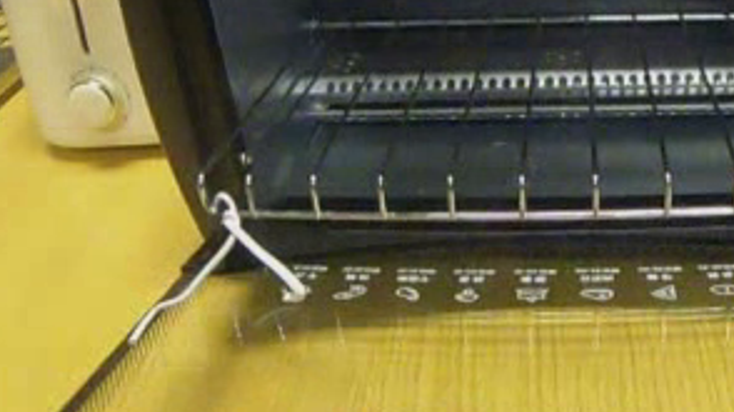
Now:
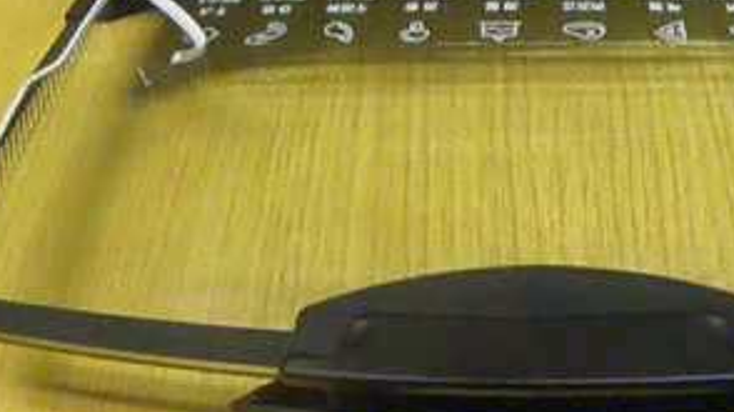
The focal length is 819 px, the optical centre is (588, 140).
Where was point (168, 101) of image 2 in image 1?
[262, 351]
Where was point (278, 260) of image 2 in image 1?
out of view
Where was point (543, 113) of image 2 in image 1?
[565, 368]
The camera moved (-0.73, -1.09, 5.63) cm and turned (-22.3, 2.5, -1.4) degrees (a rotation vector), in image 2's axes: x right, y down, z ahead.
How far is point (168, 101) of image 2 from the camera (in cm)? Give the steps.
Match in image 1: (262, 351)
Lens distortion: too large to triangulate
Depth by eye ≈ 20.5 cm
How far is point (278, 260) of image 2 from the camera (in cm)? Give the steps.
Match in image 1: out of view, so can't triangulate
Depth by eye ≈ 17.5 cm
